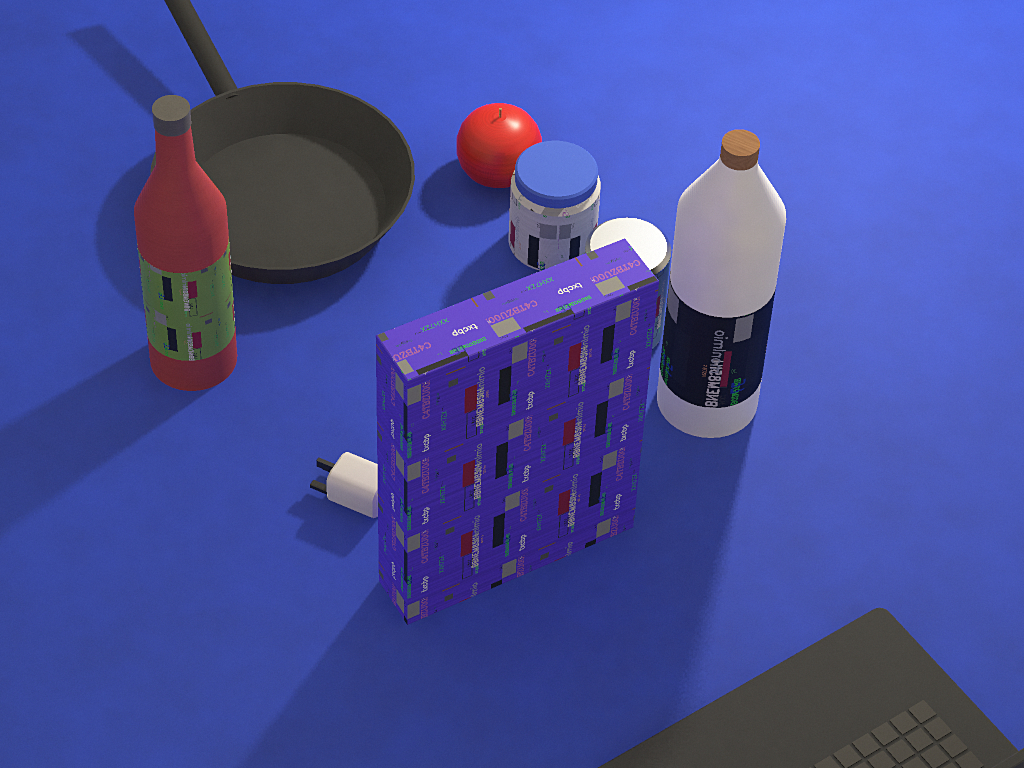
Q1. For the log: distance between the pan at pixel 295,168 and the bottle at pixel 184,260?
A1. 1.1 feet

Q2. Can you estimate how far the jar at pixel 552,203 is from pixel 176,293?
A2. 1.1 feet

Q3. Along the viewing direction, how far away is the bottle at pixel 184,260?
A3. 7.3 feet

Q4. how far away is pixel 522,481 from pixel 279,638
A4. 0.8 feet

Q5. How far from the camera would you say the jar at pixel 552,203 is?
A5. 7.8 feet

